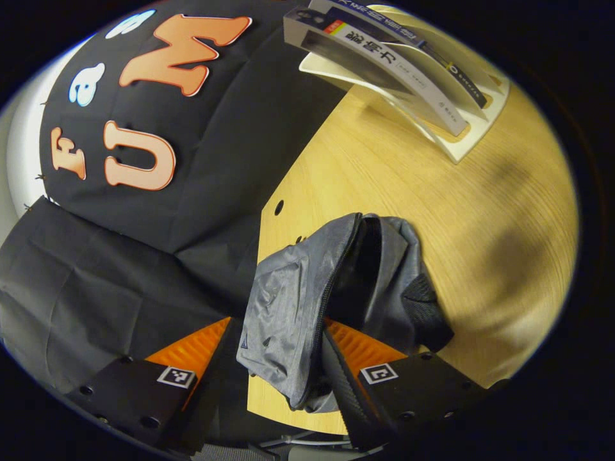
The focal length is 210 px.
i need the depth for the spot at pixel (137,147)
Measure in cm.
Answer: Depth: 49.0 cm.
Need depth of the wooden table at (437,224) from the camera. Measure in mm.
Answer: It's 214 mm away.
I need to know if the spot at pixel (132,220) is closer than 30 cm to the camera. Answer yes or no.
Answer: No.
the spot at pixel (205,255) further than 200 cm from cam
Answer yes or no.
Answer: No.
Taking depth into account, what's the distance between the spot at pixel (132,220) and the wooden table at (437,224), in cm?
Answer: Somewhere around 116.1 cm.
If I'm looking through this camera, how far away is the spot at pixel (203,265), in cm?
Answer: Maybe 98.9 cm.
